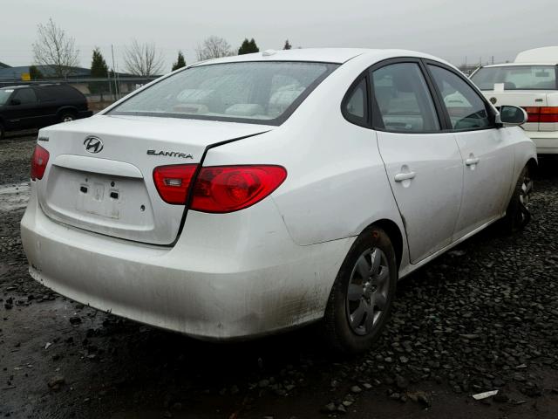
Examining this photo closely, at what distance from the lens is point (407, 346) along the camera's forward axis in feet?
9.82

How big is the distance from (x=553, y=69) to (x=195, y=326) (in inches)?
301

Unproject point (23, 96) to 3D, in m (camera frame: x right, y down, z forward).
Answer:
(-7.86, -3.47, 17.27)

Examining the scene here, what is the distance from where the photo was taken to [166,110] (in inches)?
117

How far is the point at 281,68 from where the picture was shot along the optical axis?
312 centimetres

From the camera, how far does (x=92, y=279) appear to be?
8.13 feet

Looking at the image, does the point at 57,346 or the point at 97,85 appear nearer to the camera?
the point at 57,346

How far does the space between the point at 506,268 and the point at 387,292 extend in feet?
5.40

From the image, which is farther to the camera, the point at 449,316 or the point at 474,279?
the point at 474,279

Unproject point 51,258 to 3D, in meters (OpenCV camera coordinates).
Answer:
(-1.08, 0.23, 2.66)

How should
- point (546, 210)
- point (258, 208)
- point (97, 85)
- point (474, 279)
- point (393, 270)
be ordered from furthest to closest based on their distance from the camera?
point (97, 85) → point (546, 210) → point (474, 279) → point (393, 270) → point (258, 208)

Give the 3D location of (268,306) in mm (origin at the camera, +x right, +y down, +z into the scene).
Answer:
(-45, 397, 2295)

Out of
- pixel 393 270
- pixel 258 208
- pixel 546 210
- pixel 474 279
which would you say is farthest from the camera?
pixel 546 210

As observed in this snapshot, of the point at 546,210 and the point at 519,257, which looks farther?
the point at 546,210

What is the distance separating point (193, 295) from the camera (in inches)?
87.7

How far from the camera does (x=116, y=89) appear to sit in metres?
28.8

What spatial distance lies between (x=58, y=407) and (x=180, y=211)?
3.58ft

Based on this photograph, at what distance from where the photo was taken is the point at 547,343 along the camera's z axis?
301cm

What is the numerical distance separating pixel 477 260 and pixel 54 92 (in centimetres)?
1688

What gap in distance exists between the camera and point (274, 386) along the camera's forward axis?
2637 mm

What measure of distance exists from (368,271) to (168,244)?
3.41ft

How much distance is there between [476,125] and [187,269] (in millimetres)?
2670

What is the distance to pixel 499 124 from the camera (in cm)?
425
